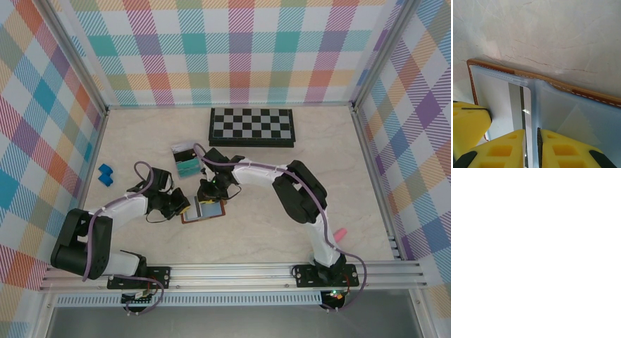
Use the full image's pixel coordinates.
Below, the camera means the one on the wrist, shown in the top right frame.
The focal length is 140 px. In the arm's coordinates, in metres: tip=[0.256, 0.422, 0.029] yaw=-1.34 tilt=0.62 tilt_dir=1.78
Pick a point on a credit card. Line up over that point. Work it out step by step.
Credit card: pixel (510, 101)
Spot straight below the gripper: (537, 130)
Error right in the picture ≈ -0.025 m
Error up in the picture ≈ 0.014 m
Picture right, in the arm's axes = (cos(yaw), sin(yaw)) = (cos(-1.34), sin(-1.34)) = (0.229, -0.973)
Picture up, in the arm's axes = (-sin(yaw), cos(yaw)) = (0.973, 0.229)
Move = error right × picture right + error up × picture up = -0.025 × (0.229, -0.973) + 0.014 × (0.973, 0.229) = (0.008, 0.028) m
Target = tip + move = (0.256, 0.422) + (0.008, 0.028) = (0.264, 0.450) m
Length of the move = √(0.008² + 0.028²) = 0.029 m
Lined up already (within 0.02 m)? 0.029 ≥ 0.02, so no
